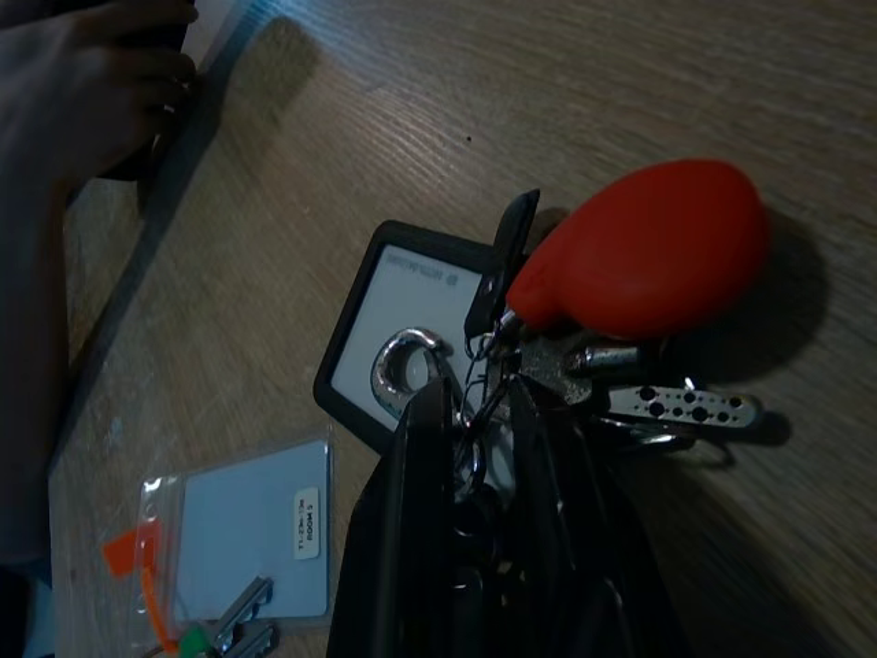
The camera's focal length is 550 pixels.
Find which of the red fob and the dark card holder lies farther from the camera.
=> Probably the dark card holder.
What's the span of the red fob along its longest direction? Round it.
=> 2 inches.
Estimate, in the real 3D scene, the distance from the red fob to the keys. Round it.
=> Approximately 1 inch.
